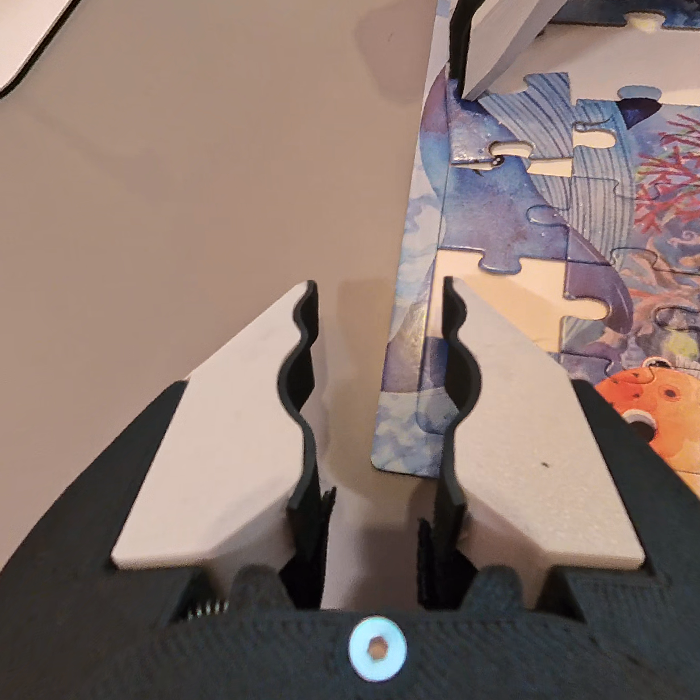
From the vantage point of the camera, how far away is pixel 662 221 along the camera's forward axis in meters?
0.157

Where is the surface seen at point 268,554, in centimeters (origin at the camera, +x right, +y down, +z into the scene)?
(-1.2, 3.1, 7.2)

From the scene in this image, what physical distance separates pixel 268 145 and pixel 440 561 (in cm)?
17.0

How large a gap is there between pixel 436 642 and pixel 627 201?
0.554 feet

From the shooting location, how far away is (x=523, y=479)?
7.2 centimetres

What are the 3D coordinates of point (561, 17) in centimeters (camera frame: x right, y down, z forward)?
(8.7, -13.7, 17.6)

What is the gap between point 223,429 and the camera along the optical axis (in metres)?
0.084

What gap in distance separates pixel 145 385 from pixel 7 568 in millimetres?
119

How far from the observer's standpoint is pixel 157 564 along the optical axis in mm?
65

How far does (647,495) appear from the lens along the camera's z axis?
0.067 m

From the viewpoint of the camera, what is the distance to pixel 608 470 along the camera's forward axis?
0.072 m

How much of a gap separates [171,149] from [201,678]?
196mm

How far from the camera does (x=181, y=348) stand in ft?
0.588

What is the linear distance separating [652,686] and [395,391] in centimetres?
12.0

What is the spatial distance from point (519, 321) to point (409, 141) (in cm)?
8.4

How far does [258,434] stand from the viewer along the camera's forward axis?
0.271 ft

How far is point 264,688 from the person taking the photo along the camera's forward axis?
0.159 feet

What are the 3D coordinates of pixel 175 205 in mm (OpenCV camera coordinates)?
(-70, -60, 190)
